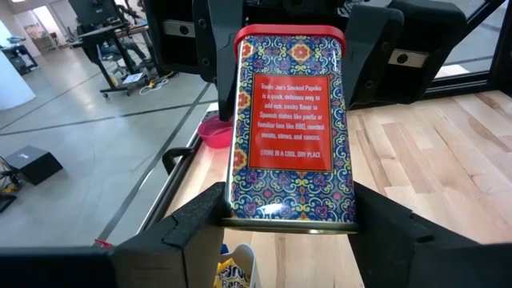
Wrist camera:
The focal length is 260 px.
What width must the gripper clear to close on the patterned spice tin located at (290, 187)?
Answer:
0.041 m
